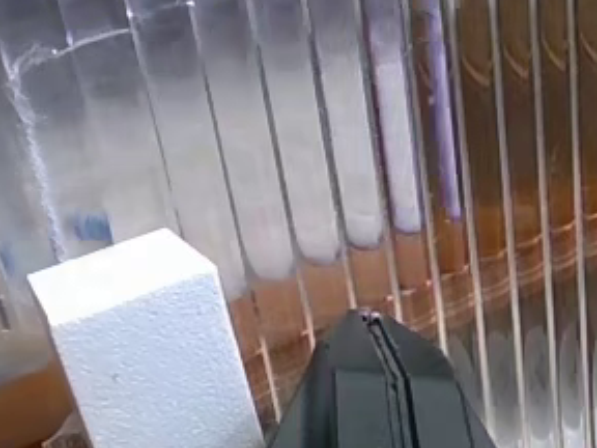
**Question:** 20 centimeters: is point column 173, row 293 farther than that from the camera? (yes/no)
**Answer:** No

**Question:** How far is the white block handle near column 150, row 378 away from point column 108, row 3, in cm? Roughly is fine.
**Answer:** 7 centimeters

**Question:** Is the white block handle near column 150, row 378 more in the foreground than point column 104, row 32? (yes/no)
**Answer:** Yes

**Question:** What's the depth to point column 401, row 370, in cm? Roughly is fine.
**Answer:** 9 centimeters

